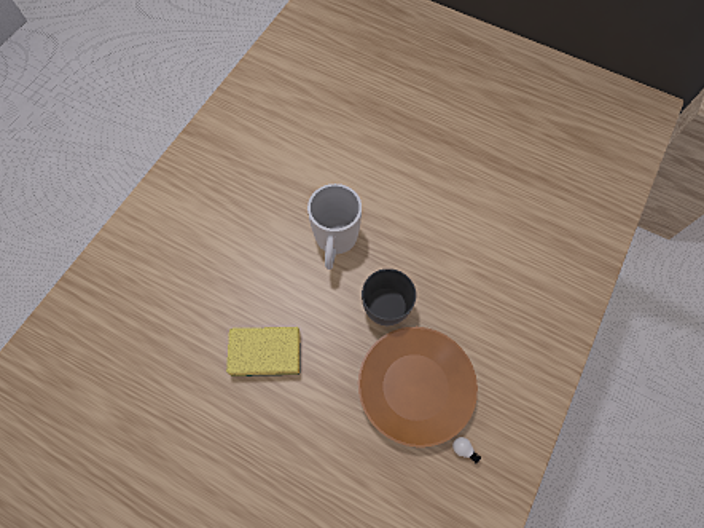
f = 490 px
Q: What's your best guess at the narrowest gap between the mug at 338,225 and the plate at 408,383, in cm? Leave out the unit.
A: 12
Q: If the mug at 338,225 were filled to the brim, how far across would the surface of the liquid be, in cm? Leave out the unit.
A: 7
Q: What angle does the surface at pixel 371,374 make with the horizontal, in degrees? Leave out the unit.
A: 34
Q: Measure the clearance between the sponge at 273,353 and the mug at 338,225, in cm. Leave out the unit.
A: 9
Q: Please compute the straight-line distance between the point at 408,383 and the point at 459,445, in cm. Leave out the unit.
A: 10
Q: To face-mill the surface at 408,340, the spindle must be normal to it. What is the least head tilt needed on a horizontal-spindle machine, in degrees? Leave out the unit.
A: 55
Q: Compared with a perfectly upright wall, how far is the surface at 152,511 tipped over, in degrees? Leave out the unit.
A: 90
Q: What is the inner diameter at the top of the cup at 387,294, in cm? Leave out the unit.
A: 7
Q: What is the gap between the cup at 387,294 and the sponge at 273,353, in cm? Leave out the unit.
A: 9
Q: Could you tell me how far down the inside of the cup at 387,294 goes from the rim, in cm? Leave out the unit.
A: 5
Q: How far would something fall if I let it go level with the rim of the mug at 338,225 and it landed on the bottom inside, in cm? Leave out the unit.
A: 8
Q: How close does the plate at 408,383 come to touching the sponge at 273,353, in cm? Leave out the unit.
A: 8
